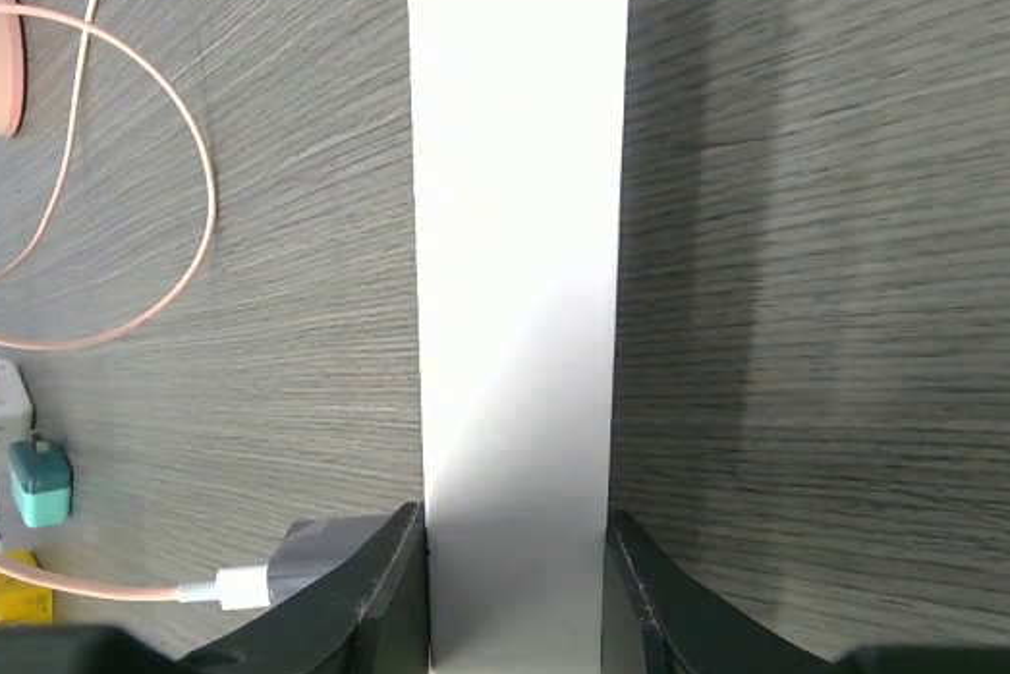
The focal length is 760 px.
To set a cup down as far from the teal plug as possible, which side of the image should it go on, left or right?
right
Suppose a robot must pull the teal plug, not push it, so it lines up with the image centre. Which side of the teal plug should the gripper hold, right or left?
right
